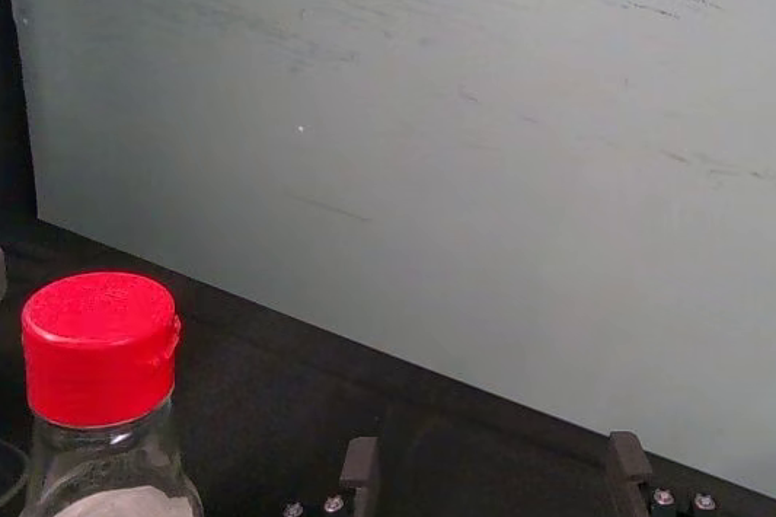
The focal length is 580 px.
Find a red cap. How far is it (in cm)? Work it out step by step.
Position in the image: (99, 329)
Endpoints: (96, 272), (109, 425)
Size in the image = sqrt((109 - 96)^2 + (425 - 272)^2) = 154 px
Actual size ≈ 3.4 cm
Depth = focal length * actual size / size in the image = 580 * 3.4 / 154 = 12.8 cm
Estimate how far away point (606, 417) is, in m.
0.745
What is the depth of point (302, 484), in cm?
30.8
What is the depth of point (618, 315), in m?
0.684
